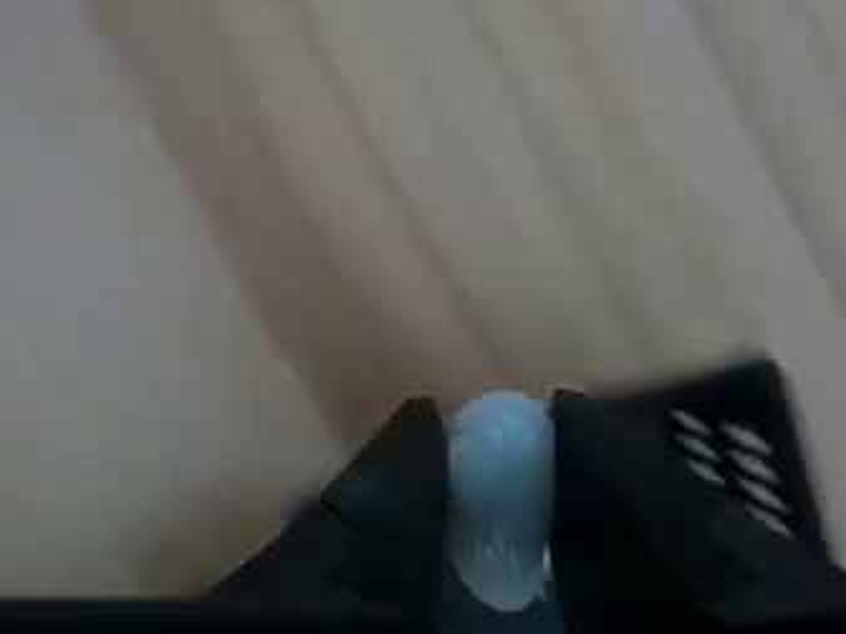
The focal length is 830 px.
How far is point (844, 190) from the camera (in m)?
0.232
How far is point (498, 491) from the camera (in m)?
0.098
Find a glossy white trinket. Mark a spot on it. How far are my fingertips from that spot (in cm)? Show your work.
Where the fingertips would meet: at (486, 431), depth ≈ 10.9 cm
Glossy white trinket: at (496, 476), depth ≈ 9.8 cm
Forward = object depth − fingertip depth = 9.8 − 10.9 = -1.1 cm
Right of the fingertips ≈ 0.0 cm
Down from the fingertips ≈ 0.3 cm
Distance = √(forward² + right² + down²) = √((-1.1)² + 0.0² + 0.3²) = 1.1 cm
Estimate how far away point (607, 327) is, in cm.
23.0
